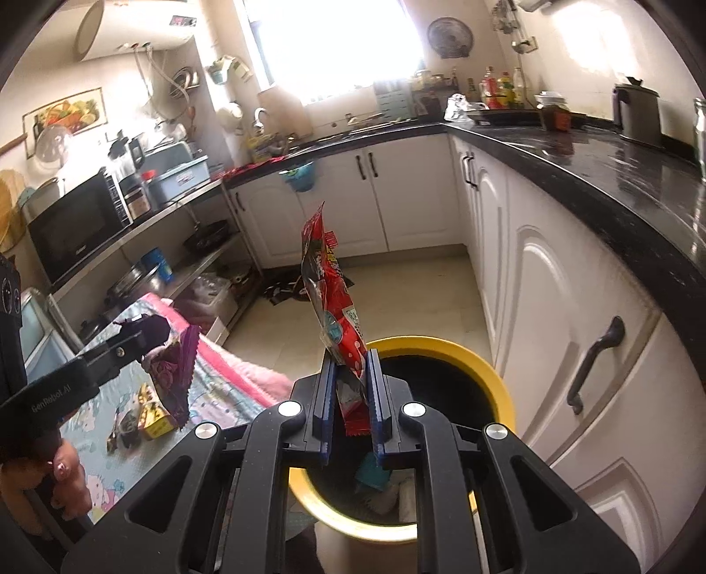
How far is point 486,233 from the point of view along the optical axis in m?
0.719

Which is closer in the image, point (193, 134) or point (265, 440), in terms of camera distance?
point (265, 440)

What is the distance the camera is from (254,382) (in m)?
0.319

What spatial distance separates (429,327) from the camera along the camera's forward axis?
1.077 metres

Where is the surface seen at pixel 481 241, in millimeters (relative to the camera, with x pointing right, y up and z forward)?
(448, 166, 846)

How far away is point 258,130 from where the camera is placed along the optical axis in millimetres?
1374

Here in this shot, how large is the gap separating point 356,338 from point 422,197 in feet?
4.175

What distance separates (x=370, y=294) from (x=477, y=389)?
108.6 cm

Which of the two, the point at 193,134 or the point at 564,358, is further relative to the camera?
the point at 193,134

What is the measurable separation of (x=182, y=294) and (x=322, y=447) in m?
1.415

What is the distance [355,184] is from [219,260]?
1004mm

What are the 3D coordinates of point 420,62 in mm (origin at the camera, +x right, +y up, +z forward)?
(443, 1445, 1219)

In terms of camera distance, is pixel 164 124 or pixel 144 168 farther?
pixel 164 124

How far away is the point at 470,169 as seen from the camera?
747mm

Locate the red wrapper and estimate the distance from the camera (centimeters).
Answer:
[334, 310], 11.7 centimeters

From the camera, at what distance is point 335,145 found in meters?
1.178

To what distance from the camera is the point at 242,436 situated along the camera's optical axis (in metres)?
0.072

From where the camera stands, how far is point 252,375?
333 millimetres
